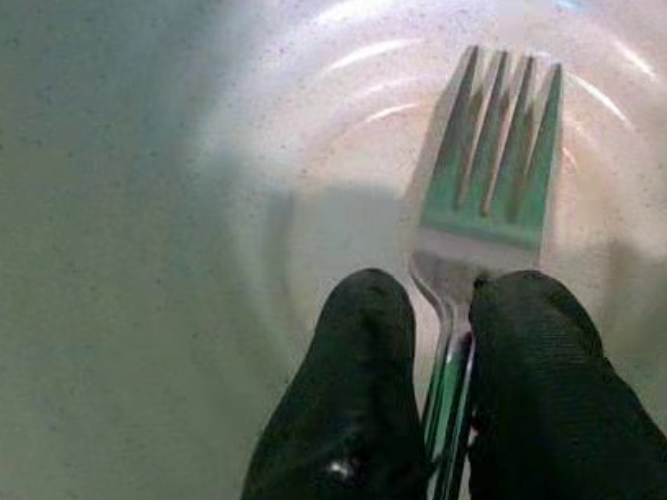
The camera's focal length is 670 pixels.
Operator: distance from camera to the point at (410, 245)?
Robot: Around 4.8 inches.
Operator: In terms of distance to the camera, which is greater: the point at (466, 289) or the point at (318, 343)?
Robot: The point at (466, 289) is deeper.
Operator: What is the depth value of the point at (146, 495)?
Robot: Estimated at 4.1 inches.
Operator: How much distance separates the camera from the point at (246, 381)?
Robot: Depth: 4.9 inches.
Operator: Would you say the point at (136, 36) lies more than 6.4 inches from where the camera is? Yes or no?
Robot: no
